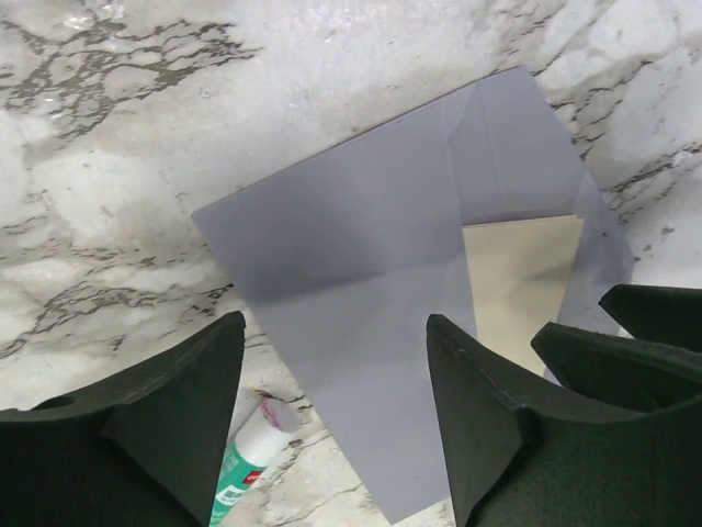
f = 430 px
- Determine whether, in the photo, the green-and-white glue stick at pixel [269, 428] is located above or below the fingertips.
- Below
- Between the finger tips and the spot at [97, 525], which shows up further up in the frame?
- The finger tips
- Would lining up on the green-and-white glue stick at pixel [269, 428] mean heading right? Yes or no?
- No
